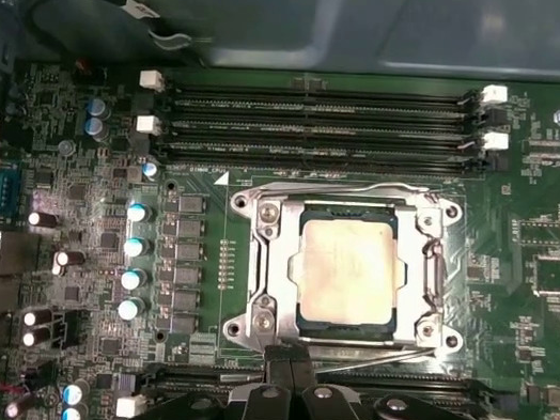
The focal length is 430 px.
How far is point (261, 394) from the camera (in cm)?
10.9
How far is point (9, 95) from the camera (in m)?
0.19
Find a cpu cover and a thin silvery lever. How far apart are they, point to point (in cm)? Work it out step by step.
Cpu cover: at (276, 281), depth ≈ 18.0 cm
Thin silvery lever: at (377, 362), depth ≈ 17.9 cm
Difference in the image plane ≈ 5.5 cm
Depth difference = 18.0 − 17.9 = 0.1 cm
Total distance = √(difference in the image plane² + depth difference²) = √(5.5² + 0.1²) = 5.5 cm
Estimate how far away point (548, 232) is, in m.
0.19
